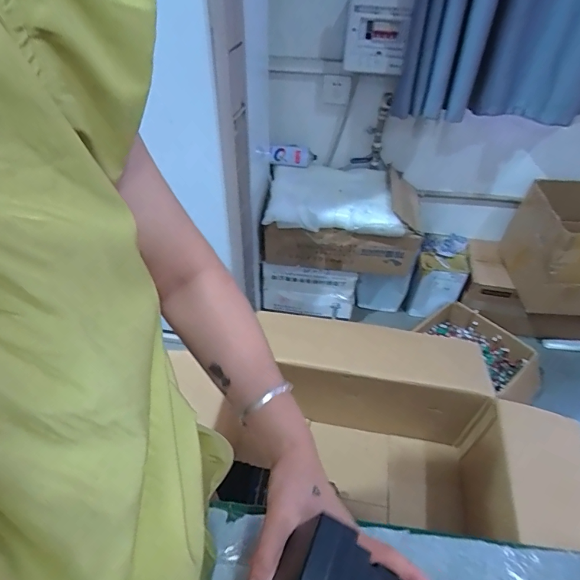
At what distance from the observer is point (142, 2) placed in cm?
19.2

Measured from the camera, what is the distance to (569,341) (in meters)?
1.567

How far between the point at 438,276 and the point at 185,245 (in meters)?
1.355

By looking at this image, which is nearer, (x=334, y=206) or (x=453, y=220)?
(x=334, y=206)

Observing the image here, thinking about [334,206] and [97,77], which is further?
[334,206]

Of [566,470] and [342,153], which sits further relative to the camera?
[342,153]

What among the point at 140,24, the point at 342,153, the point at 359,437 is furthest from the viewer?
the point at 342,153

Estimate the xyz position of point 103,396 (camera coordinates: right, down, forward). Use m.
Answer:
(-0.077, 0.044, 0.170)

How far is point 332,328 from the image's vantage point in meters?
0.940

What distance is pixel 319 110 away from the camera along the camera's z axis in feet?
4.546

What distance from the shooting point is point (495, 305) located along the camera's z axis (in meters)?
1.528

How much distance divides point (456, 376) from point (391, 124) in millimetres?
1085

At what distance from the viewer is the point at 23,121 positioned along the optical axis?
0.531ft

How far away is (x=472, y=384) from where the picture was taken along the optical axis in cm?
84.1

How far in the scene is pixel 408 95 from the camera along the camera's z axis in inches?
48.61

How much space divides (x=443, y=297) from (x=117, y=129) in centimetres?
157.3

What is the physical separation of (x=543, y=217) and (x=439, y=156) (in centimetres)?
40.7

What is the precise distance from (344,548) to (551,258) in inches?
46.94

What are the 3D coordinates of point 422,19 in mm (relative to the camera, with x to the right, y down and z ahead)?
(341, -700, 1065)

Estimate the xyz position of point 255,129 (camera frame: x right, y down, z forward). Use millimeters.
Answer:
(-111, -517, 1329)

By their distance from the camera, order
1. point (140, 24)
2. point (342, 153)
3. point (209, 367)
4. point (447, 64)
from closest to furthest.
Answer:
1. point (140, 24)
2. point (209, 367)
3. point (447, 64)
4. point (342, 153)

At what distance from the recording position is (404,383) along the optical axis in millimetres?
852

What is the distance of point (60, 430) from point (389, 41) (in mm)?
1259
